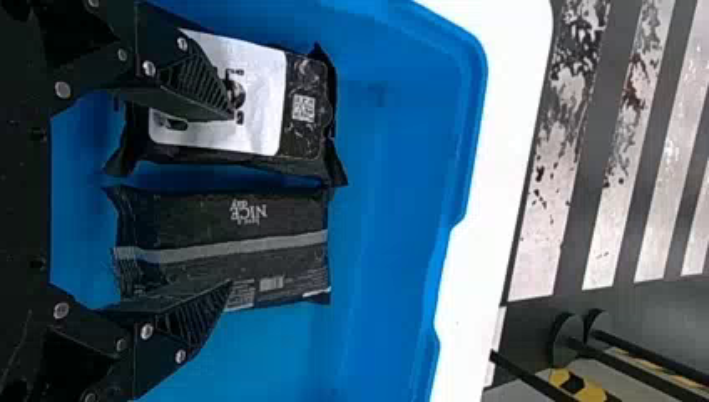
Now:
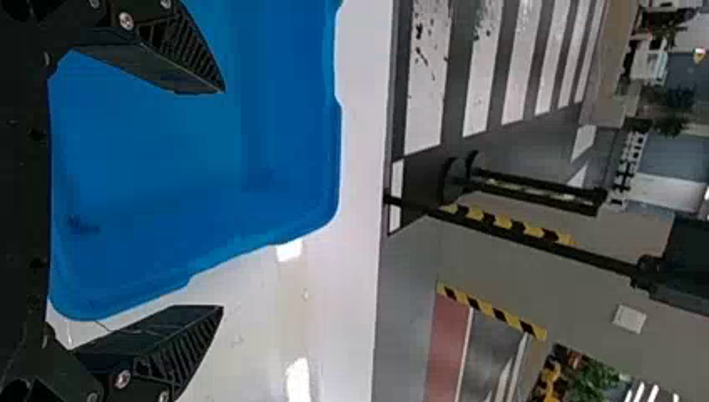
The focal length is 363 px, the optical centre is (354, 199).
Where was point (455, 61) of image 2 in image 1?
[579, 207]
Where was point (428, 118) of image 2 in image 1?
[541, 264]
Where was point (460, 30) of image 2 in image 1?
[588, 176]
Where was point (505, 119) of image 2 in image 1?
[640, 277]
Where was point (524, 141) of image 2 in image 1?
[664, 306]
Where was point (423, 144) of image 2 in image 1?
[532, 293]
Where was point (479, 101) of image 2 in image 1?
[605, 253]
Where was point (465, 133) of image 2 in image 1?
[585, 286]
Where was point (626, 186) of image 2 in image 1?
out of view
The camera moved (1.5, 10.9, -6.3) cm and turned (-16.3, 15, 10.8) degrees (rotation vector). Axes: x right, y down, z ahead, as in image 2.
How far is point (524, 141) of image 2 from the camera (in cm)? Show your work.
In image 1: (664, 306)
Lens distortion: small
Corrected for the turn = (664, 306) rotated by (16.3, -15, -10.8) degrees = (526, 151)
Parallax in y = 151 - 141 = 10 px
Pixels from centre = 151 - 199 = -48 px
Depth = (focal length · move down - pixels from centre · move ahead) / parallax = (363 · 10.9 - (-48) · (-6.3)) / 10 = (3956.7 - 302.4) / 10 = 3654.3 / 10 = 365.4 cm
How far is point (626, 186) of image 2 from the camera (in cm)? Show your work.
In image 1: out of view, so can't triangulate
Depth ≈ 918.4 cm
